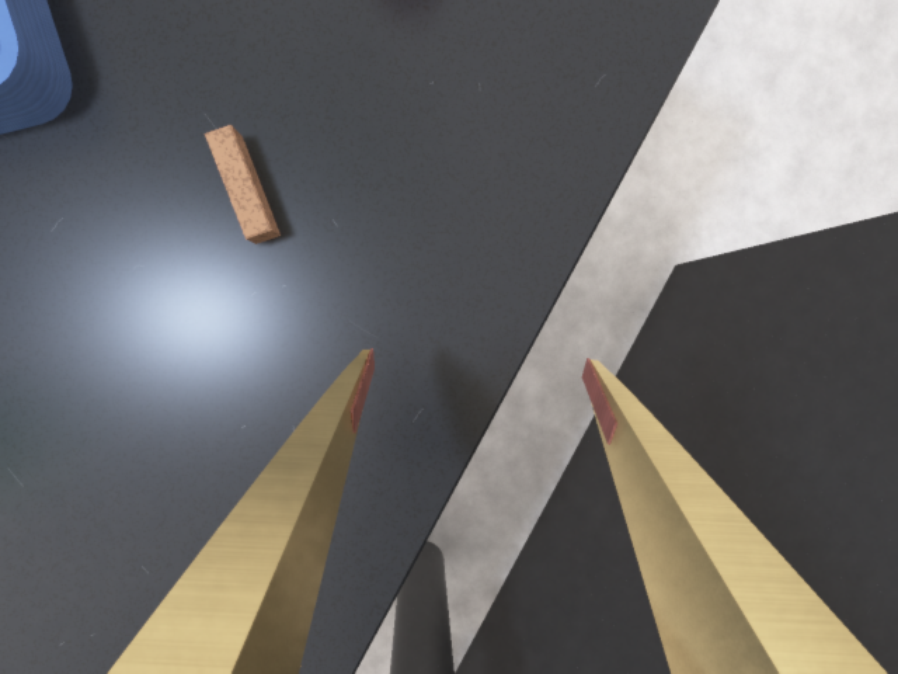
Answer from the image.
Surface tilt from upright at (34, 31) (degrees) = 0
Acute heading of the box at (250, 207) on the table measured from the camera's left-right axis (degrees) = 70
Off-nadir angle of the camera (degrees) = 4
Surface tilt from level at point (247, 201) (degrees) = 0
